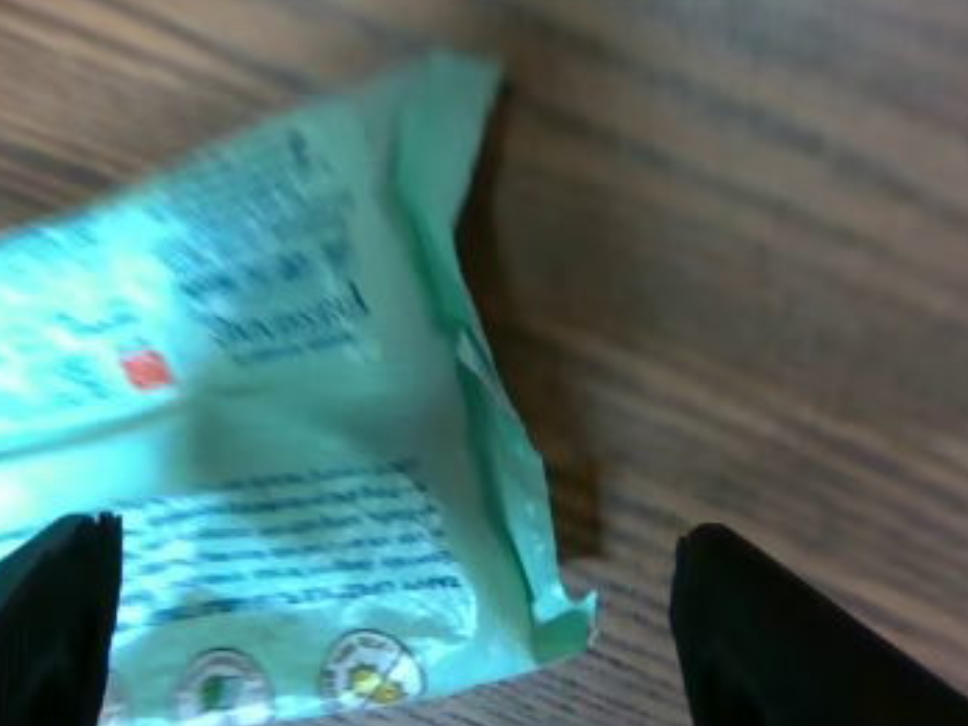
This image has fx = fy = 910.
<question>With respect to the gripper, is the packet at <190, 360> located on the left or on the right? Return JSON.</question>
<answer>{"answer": "left"}</answer>
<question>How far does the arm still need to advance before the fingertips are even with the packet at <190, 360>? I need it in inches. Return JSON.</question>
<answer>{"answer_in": 0.9}</answer>
